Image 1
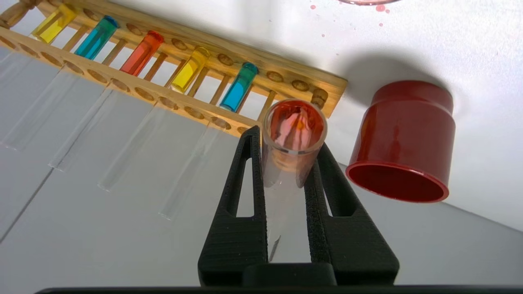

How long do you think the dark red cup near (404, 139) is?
around 0.115 metres
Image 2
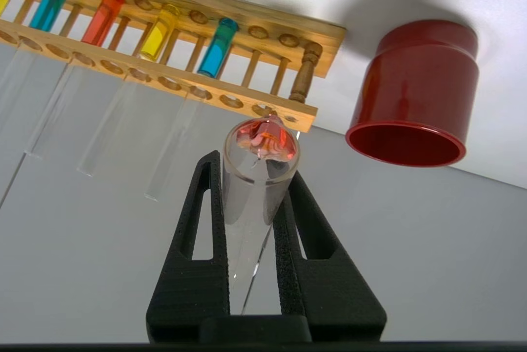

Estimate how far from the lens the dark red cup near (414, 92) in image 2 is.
around 0.213 metres
